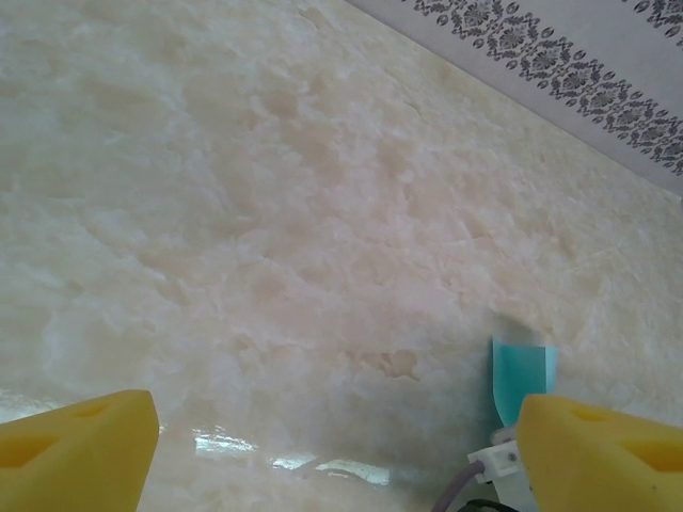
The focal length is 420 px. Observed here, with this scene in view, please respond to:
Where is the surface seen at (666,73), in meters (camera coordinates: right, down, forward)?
(0.441, -0.248, 0.553)

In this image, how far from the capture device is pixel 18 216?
28.4 cm

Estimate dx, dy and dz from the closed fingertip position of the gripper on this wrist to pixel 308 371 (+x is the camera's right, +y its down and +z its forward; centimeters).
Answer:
(-2.2, 5.7, 24.8)

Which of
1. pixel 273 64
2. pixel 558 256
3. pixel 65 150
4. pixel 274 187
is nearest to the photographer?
pixel 65 150

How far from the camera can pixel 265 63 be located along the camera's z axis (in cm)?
42.3

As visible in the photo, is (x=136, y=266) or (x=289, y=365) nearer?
(x=136, y=266)

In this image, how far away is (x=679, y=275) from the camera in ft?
2.210

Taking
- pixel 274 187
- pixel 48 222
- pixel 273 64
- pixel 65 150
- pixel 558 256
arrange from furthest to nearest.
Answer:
pixel 558 256, pixel 273 64, pixel 274 187, pixel 65 150, pixel 48 222

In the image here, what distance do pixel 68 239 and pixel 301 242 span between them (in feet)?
0.586

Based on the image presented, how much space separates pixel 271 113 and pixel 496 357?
33.3cm

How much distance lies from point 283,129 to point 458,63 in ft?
1.021

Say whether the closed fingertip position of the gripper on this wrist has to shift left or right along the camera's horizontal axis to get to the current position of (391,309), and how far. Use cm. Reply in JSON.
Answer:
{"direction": "right", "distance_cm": 5.2}

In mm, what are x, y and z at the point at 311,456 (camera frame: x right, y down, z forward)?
(-18, 151, 321)

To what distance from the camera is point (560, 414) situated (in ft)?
0.256

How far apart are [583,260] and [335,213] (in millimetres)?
376

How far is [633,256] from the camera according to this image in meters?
0.628

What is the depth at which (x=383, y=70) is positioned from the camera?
503mm

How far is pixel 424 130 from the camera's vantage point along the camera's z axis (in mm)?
501

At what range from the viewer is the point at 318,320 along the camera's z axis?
0.360m

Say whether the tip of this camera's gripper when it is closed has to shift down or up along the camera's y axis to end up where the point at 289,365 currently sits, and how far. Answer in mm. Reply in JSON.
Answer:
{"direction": "down", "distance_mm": 50}

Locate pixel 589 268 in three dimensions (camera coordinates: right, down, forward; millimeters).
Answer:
(347, 12, 567)

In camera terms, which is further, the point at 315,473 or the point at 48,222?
the point at 315,473

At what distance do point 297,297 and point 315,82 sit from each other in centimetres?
23.7

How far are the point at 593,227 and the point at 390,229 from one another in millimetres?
364

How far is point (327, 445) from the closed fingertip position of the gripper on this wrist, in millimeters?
260

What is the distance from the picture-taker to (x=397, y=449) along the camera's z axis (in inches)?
13.97

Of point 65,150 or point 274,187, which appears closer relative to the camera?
point 65,150
